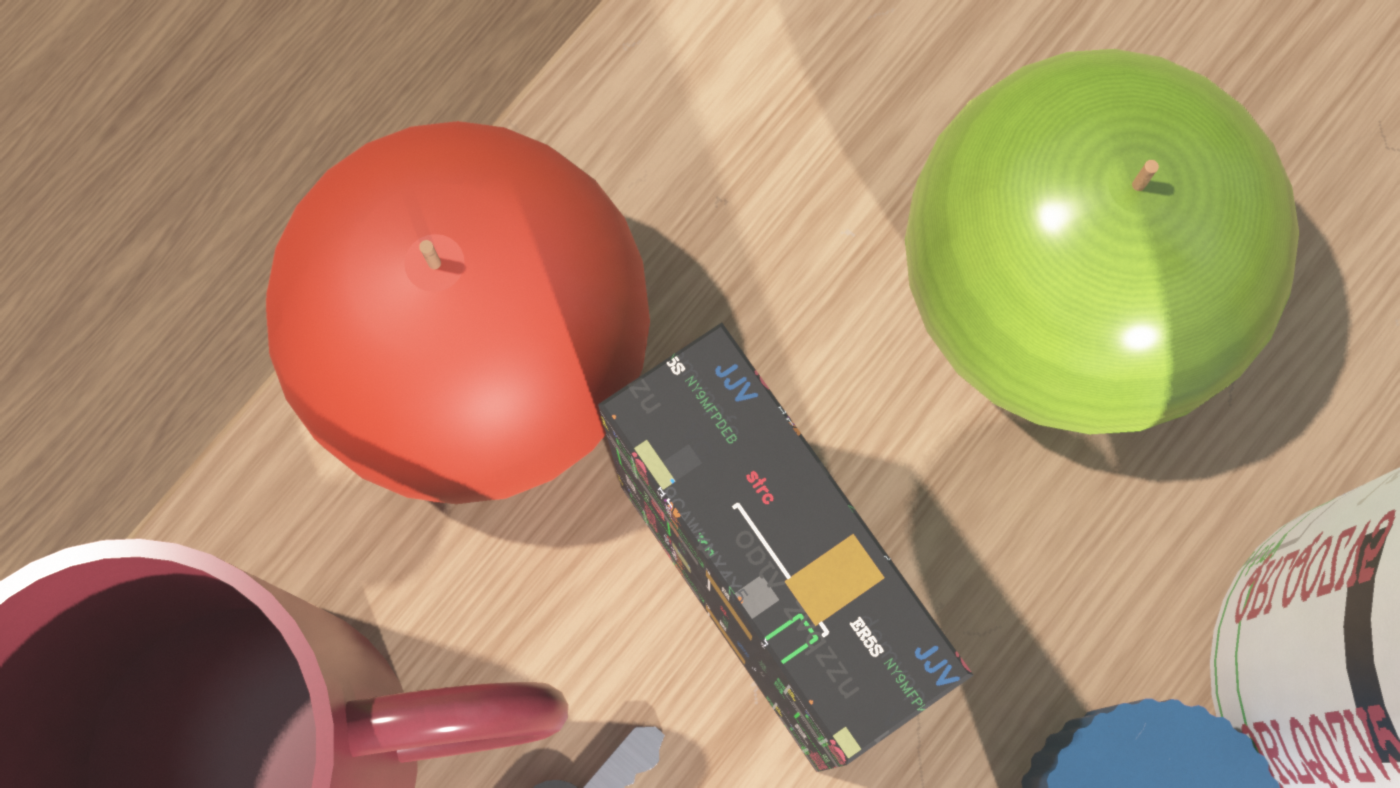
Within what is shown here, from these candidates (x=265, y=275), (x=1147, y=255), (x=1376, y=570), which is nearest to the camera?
(x=1376, y=570)

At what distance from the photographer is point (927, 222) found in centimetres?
36.1

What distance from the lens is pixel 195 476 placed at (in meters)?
0.40

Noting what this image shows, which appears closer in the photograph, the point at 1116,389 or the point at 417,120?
the point at 1116,389

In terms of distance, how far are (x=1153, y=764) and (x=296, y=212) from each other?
204 millimetres

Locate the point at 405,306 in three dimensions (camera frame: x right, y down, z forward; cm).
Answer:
(-5.5, -1.6, 33.6)

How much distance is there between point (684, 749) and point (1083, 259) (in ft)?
0.45

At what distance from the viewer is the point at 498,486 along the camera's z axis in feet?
1.17

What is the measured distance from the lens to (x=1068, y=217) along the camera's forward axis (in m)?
0.34

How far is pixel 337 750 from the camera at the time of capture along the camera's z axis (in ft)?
1.00

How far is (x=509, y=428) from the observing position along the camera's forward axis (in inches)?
13.55

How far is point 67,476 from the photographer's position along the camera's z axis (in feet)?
3.36

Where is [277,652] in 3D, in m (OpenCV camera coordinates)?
(-0.092, 0.056, 0.390)

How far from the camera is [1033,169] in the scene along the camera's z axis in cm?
34.4

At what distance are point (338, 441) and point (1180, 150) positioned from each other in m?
0.17

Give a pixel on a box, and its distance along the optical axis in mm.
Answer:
(776, 552), 309 mm

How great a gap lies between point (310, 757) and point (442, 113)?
28.79 inches
